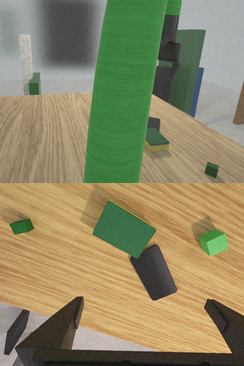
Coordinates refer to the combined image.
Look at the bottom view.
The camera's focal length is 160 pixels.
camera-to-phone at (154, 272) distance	397 millimeters.
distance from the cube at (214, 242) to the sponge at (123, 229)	186 millimeters.
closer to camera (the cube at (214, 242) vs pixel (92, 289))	The cube at (214, 242).
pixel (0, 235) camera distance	344 millimeters.
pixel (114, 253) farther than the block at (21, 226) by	68 millimeters.
